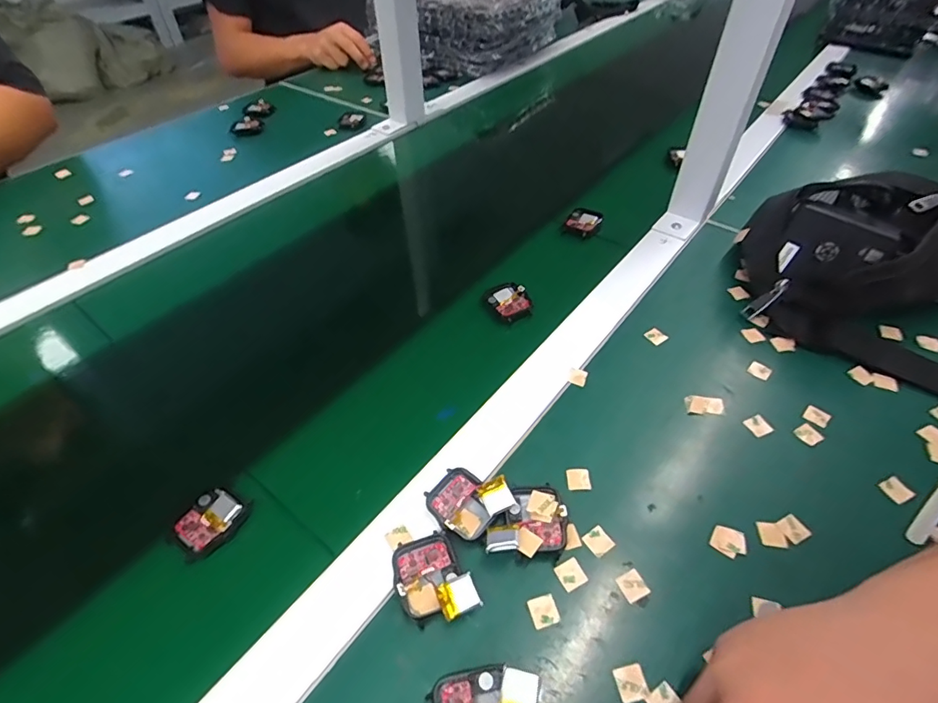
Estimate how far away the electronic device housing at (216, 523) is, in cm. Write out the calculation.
Edge pixels: (241, 499), (188, 558)
True size ~ 5.2 cm
Size in pixels = sqrt((241 - 188)**2 + (558 - 499)**2) = 79 px
Focal length ~ 490 px
Distance = focal length * true size / size in pixels = 490 * 5.2 / 79 = 32.3 cm
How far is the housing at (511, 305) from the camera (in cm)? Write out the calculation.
Edge pixels: (489, 308), (527, 291)
True size ~ 3.9 cm
Size in pixels = sqrt((527 - 489)**2 + (308 - 291)**2) = 42 px
Distance = focal length * true size / size in pixels = 490 * 3.9 / 42 = 45.5 cm
